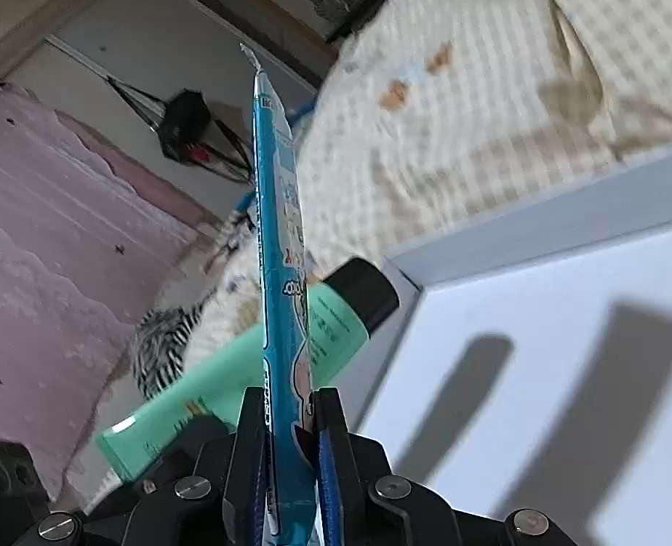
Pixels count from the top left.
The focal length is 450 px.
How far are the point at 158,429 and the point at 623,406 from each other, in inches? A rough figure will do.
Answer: approximately 6 in
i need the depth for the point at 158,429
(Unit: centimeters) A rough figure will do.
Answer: approximately 16 cm
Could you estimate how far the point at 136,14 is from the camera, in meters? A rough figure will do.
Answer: approximately 1.84 m
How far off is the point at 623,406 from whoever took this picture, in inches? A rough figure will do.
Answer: approximately 4 in
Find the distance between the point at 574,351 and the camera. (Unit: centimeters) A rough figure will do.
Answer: approximately 13 cm
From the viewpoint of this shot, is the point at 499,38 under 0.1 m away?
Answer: nope
